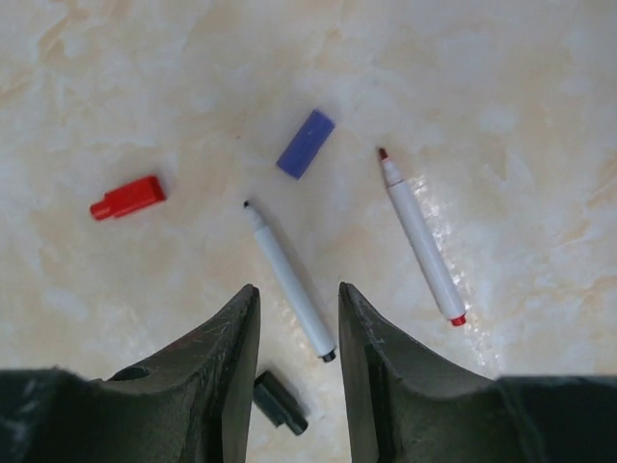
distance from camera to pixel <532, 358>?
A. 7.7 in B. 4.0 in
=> A. 7.7 in
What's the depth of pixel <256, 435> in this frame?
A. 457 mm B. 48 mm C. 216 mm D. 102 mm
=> C. 216 mm
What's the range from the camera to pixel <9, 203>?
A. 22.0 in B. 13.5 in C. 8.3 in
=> C. 8.3 in
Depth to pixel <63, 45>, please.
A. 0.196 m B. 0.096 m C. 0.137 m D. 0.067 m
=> A. 0.196 m
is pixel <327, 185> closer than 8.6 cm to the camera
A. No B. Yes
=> A. No
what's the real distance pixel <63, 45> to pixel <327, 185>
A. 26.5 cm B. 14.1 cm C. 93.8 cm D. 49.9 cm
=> B. 14.1 cm
